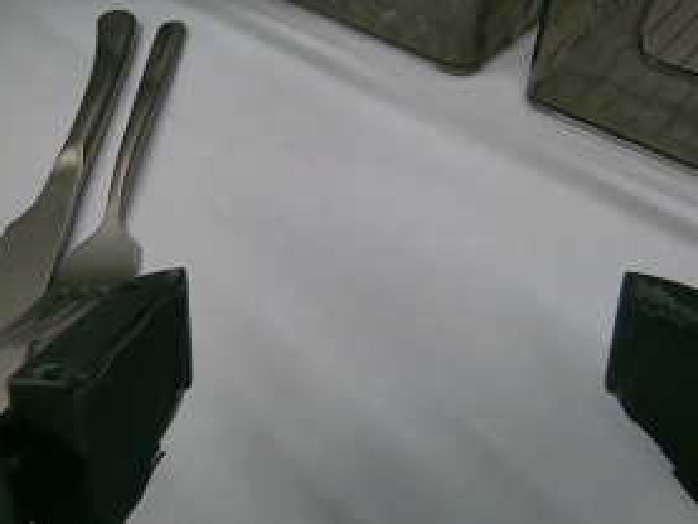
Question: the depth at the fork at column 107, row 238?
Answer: 16.9 cm

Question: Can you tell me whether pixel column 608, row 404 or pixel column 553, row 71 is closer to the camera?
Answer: pixel column 608, row 404

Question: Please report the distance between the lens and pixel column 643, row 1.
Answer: 15.8 cm

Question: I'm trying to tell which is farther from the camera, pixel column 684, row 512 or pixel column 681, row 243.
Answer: pixel column 681, row 243

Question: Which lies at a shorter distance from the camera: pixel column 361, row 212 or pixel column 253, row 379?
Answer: pixel column 253, row 379

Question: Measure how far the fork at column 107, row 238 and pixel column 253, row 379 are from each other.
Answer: 7.0 cm

